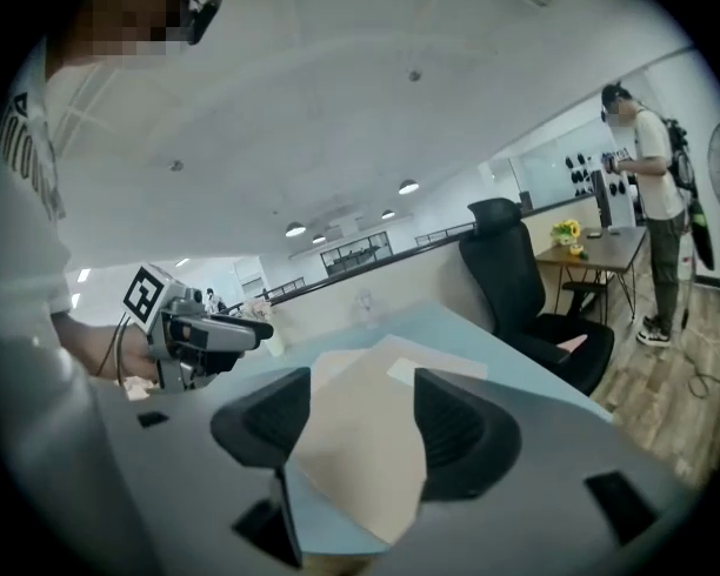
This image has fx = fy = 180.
### What's the distance between the spot at 330,375 and the spot at 510,272?
[A] 342.1 cm [B] 89.3 cm [C] 174.8 cm [D] 45.6 cm
[B]

### Which lies at a shorter distance from the camera: the spot at 206,254 or the spot at 268,366?
[A] the spot at 206,254 [B] the spot at 268,366
[B]

### distance from camera to the spot at 294,232?
[A] 841.9 cm [B] 196.1 cm [C] 406.4 cm
[C]

### Checking: how far is the spot at 330,375 from my camera right now?
[A] 77.1 cm [B] 46.8 cm
[B]

### Estimate the camera's range to the spot at 493,141.
[A] 22.7 cm [B] 100.4 cm [C] 47.7 cm [D] 211.2 cm
[D]

